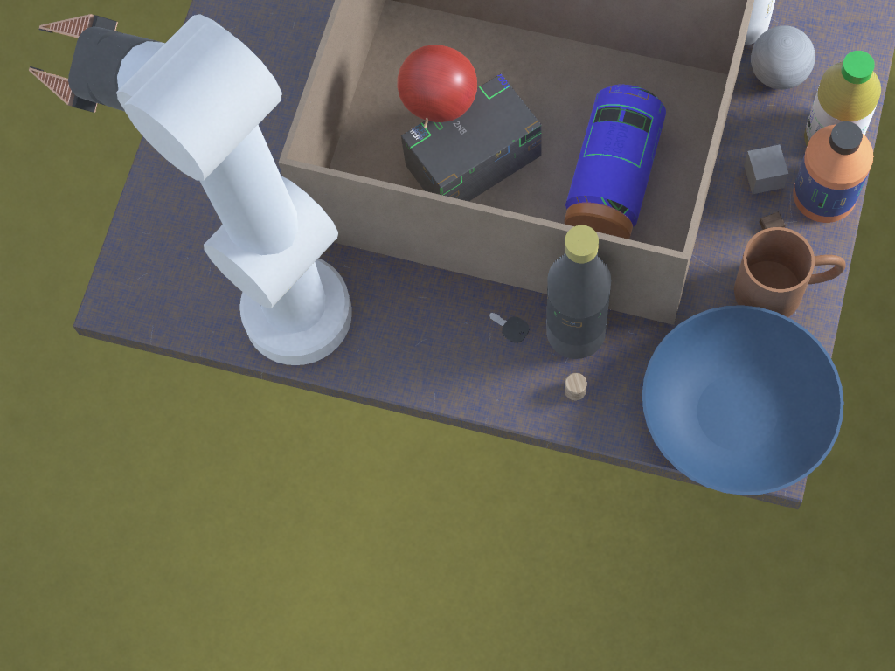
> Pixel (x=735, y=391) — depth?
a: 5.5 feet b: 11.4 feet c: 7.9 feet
a
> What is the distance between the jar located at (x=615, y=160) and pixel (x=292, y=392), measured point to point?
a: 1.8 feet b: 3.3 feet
b
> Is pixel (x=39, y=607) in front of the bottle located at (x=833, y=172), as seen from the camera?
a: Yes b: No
b
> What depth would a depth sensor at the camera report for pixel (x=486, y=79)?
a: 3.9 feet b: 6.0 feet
b
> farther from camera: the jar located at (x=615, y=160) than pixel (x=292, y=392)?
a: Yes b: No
b
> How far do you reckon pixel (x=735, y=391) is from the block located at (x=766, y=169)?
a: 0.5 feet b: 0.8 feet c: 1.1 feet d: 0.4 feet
b
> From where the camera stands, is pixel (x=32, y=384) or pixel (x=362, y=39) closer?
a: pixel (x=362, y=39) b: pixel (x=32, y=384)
a
